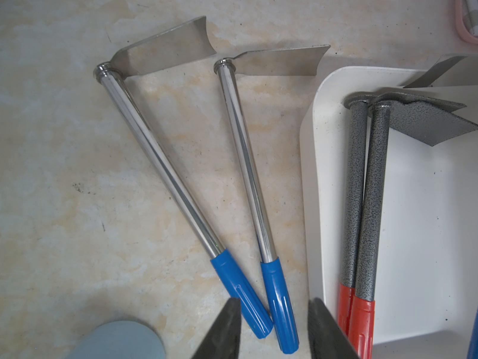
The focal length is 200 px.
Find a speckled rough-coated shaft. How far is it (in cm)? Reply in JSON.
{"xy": [368, 240], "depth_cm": 24.2}
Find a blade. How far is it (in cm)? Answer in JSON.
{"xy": [181, 45], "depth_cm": 23.5}
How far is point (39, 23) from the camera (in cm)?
23.8
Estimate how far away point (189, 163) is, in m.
0.260
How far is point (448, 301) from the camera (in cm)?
30.0
